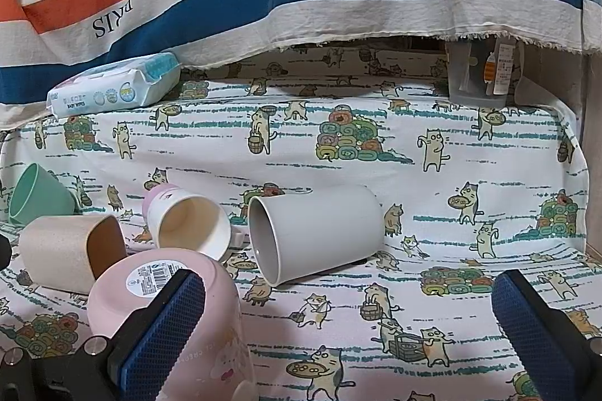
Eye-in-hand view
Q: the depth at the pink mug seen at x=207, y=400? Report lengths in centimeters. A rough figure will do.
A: 12 cm
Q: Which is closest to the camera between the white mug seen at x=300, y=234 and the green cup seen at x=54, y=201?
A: the white mug
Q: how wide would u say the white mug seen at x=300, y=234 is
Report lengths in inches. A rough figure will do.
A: 3 in
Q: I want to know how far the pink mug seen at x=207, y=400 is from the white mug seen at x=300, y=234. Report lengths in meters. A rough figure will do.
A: 0.16 m
